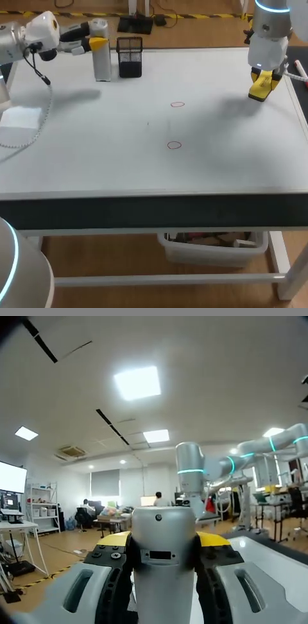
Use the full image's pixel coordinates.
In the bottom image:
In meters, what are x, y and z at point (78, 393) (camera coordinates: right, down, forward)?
(-1.239, -1.231, 1.686)

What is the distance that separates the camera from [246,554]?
0.350 m

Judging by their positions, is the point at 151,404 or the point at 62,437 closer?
the point at 151,404

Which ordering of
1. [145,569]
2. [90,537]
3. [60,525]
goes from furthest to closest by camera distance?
[60,525] > [90,537] > [145,569]

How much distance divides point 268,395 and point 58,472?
659.8cm

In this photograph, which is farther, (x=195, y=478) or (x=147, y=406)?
(x=147, y=406)

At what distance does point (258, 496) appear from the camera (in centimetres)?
197.4

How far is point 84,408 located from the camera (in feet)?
6.777

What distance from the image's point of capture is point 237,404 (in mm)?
2114

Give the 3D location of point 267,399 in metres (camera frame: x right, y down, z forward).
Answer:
(2.226, -1.472, 1.738)

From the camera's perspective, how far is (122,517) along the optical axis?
222.6cm

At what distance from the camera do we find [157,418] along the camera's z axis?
2749mm

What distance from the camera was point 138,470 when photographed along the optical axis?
202.70 inches

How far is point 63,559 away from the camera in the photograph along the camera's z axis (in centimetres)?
160.8

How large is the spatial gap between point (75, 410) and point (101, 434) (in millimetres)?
1095

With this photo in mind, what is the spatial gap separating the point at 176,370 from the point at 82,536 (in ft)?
15.043

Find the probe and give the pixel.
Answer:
[164,560]

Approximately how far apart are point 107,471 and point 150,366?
445.7 cm
